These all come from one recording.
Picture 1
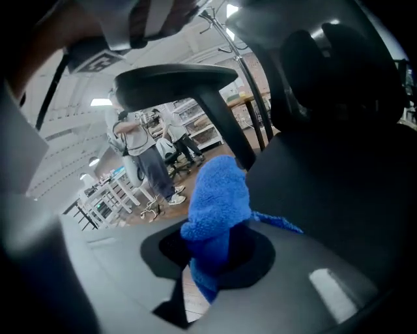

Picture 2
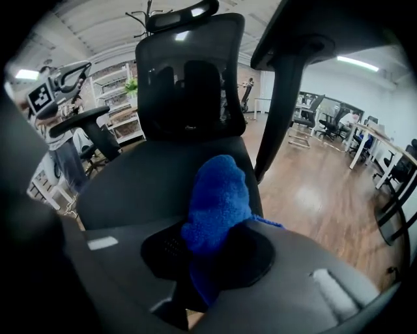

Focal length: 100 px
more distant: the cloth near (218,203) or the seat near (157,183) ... seat
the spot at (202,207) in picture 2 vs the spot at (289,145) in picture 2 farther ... spot at (289,145) in picture 2
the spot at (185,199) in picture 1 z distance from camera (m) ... 1.22
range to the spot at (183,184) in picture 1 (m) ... 1.64
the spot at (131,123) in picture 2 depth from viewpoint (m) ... 2.24
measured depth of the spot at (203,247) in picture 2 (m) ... 0.06
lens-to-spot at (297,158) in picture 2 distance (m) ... 1.13
